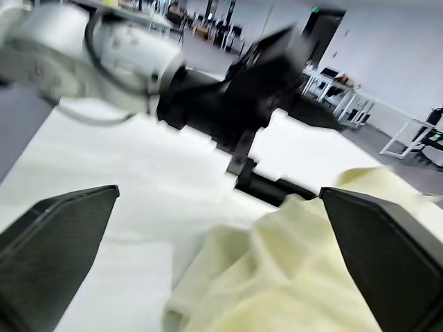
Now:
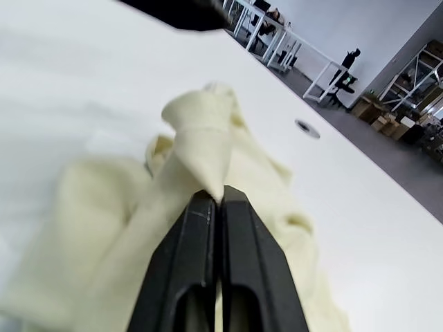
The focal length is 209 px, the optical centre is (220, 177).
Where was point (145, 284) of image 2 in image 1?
on the gripper
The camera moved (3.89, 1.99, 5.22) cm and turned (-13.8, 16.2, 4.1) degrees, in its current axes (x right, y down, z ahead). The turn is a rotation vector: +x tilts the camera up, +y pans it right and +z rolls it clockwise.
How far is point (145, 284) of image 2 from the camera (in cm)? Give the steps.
In image 1: it moves with the camera, so can't triangulate
Depth ≈ 5.5 cm
